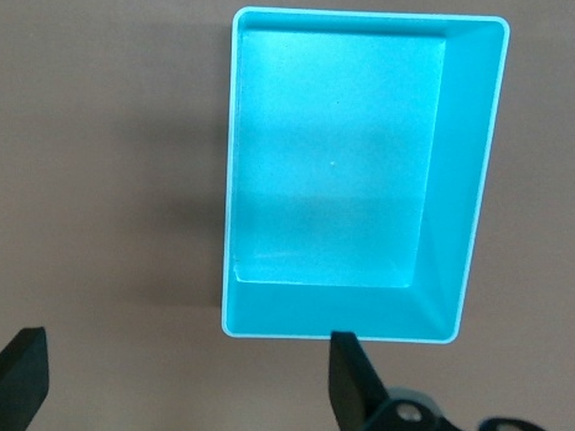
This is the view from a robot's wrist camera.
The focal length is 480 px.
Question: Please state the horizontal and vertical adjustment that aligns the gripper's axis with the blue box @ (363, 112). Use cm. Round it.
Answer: To center the blue box @ (363, 112) on the tool axis, the gripper moves 17 centimetres right and 8 centimetres up.

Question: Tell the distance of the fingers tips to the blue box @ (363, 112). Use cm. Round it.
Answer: The fingertips are 41 centimetres from the blue box @ (363, 112).

